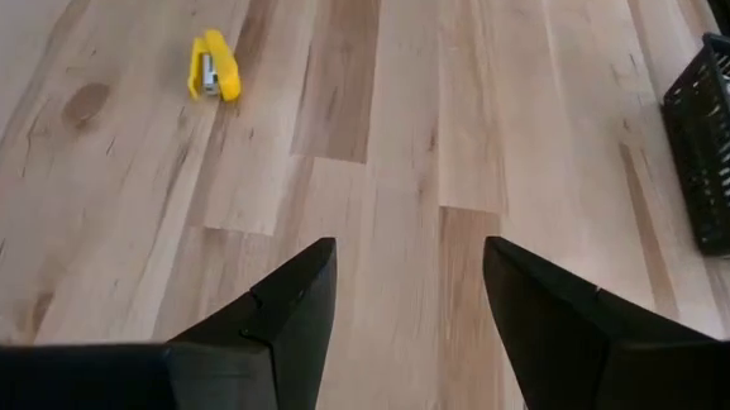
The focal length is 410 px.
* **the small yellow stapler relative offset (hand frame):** Left: 0.102 m, up: 0.029 m, forward: 0.136 m.
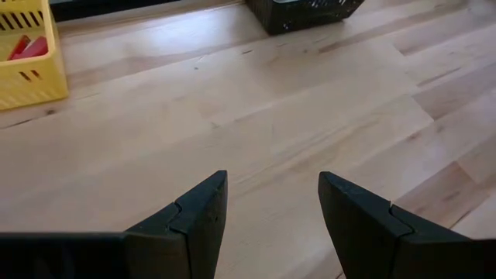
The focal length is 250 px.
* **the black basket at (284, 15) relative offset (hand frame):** Right: 0.028 m, up: 0.092 m, forward: 0.212 m.
